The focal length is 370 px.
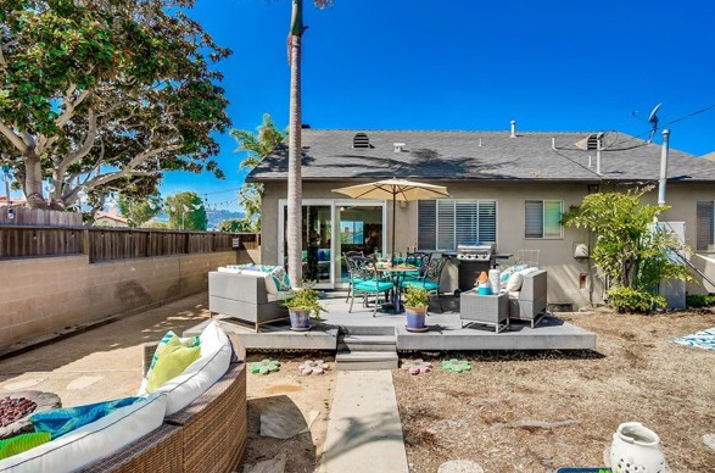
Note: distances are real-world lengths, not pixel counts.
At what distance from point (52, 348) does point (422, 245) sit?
24.1 ft

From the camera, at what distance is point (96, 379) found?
182 inches

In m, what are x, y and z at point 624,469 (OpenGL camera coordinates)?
(1.29, -1.13, -1.73)

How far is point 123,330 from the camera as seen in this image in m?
7.03

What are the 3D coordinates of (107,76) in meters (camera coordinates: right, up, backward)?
(-5.14, 3.29, -7.72)

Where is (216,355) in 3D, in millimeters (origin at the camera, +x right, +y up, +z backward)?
(-1004, -847, -2616)

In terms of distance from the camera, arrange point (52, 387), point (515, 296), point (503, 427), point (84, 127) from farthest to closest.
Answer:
1. point (84, 127)
2. point (515, 296)
3. point (52, 387)
4. point (503, 427)

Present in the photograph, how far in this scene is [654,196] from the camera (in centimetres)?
915

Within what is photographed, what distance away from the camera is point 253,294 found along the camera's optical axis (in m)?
5.21

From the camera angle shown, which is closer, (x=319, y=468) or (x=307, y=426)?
(x=319, y=468)

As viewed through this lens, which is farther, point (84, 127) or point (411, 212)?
point (84, 127)

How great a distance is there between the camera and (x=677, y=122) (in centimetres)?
884

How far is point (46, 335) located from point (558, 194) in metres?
11.1

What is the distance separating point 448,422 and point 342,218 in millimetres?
6053

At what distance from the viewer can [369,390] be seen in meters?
4.21

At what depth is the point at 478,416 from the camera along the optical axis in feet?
11.8

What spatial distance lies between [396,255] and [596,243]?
16.1 feet

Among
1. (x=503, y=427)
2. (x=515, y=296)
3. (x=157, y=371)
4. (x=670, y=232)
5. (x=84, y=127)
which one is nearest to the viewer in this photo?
(x=157, y=371)

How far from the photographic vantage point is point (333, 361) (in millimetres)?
5223

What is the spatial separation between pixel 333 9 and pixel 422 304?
7433 millimetres

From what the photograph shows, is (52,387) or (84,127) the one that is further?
(84,127)

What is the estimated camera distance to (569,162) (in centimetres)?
987

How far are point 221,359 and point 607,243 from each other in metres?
8.86
